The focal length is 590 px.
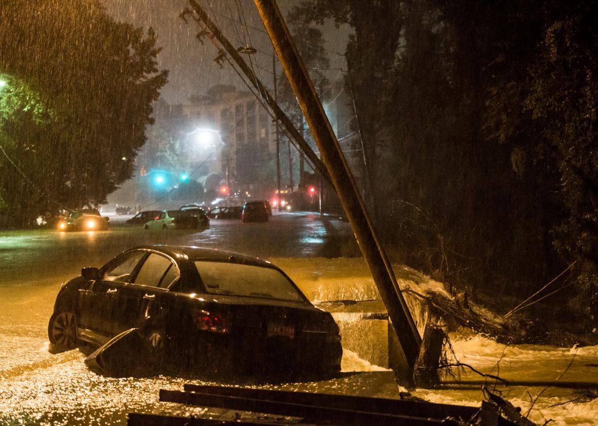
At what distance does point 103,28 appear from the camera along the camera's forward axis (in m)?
26.3

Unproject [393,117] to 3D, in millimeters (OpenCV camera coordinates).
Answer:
(4920, -4999, 30547)

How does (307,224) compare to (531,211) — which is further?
(307,224)

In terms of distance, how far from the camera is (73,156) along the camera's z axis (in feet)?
90.9

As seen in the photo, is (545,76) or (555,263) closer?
(545,76)

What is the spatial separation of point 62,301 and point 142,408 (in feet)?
11.2

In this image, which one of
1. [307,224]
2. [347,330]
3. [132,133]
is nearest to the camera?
[347,330]

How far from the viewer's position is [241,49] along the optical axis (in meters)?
15.5

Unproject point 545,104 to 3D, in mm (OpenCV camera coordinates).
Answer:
(4815, -2118, 11484)

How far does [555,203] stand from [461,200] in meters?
4.74

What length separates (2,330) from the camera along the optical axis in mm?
8484

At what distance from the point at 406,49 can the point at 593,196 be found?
82.9 feet

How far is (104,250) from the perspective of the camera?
22484mm

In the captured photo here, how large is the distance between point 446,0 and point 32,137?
1826 cm

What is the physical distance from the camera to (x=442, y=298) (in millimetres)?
9898

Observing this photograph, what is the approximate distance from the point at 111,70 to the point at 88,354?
22.3 metres

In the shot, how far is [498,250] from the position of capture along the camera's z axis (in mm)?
19016

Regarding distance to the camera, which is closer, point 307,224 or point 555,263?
point 555,263

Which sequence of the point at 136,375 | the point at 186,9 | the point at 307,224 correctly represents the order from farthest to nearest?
1. the point at 307,224
2. the point at 186,9
3. the point at 136,375

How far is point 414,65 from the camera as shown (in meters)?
25.6

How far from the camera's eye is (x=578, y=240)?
1185cm

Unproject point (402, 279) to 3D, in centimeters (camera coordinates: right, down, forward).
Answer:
(199, 127, 1126)

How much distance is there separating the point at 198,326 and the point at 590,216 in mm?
8961
